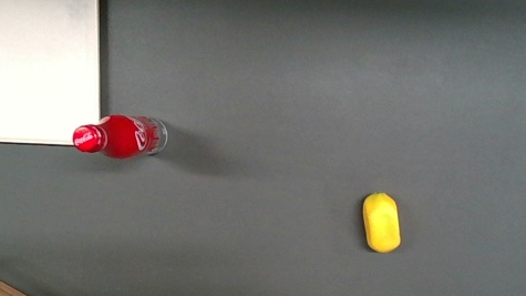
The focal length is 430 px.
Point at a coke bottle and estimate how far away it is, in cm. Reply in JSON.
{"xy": [120, 136], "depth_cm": 46.9}
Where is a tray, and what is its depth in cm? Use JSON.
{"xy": [3, 36], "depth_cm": 59.5}
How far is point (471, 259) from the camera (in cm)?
61.0
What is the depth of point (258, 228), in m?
0.62
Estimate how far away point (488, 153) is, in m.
0.59
